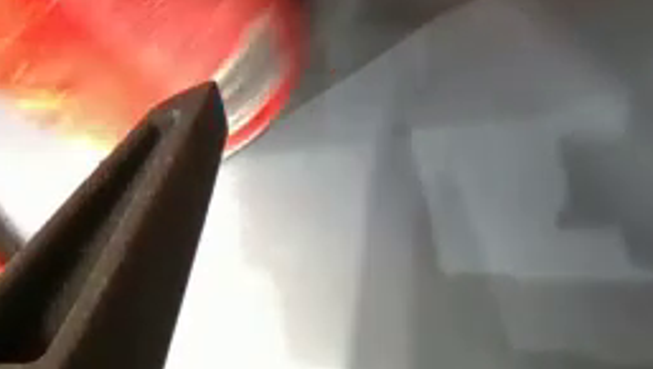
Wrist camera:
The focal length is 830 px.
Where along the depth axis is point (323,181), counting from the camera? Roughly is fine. 22cm
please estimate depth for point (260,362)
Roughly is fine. 22cm
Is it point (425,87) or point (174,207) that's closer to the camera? Point (174,207)
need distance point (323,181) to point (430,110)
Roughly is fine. 3cm
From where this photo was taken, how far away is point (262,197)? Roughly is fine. 23cm
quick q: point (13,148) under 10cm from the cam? No
